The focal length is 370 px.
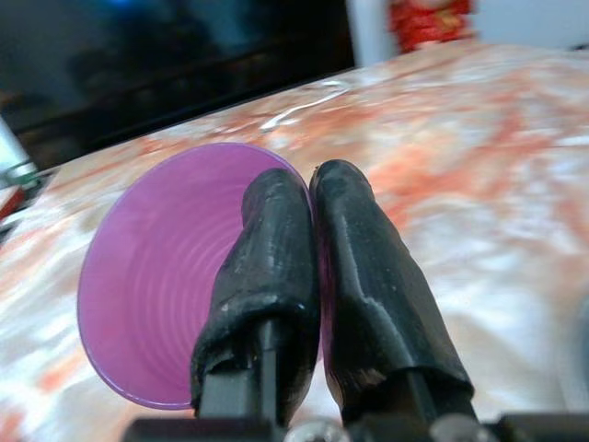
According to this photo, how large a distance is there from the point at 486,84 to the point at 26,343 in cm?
63.1

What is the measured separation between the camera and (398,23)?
3.919 ft

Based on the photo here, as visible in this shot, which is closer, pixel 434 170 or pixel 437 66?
pixel 434 170

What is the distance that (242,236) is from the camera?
7.2 cm

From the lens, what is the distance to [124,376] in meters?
0.105

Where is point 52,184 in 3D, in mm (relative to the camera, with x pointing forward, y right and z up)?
(669, -433, 58)

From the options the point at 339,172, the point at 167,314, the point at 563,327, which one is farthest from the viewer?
the point at 563,327

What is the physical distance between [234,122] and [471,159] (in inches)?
17.40

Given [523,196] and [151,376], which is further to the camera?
[523,196]

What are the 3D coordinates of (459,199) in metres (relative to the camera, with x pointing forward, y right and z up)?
(0.325, 0.145, 0.015)

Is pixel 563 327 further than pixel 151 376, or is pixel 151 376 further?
pixel 563 327

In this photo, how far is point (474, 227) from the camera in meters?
0.290

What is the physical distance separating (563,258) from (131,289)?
263mm

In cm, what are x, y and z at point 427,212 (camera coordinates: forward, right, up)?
(32.0, 11.5, 0.4)

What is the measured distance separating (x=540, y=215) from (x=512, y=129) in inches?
6.67

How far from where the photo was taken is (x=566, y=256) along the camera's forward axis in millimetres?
247

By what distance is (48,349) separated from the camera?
0.287 meters

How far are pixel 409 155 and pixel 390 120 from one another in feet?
0.386

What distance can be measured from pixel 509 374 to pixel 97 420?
0.233 meters

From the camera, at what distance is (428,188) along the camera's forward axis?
0.350m

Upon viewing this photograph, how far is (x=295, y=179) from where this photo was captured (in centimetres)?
9.2

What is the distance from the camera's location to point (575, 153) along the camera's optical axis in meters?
0.345

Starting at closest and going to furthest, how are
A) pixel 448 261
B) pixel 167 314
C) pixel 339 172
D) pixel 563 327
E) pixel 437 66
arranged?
pixel 339 172
pixel 167 314
pixel 563 327
pixel 448 261
pixel 437 66
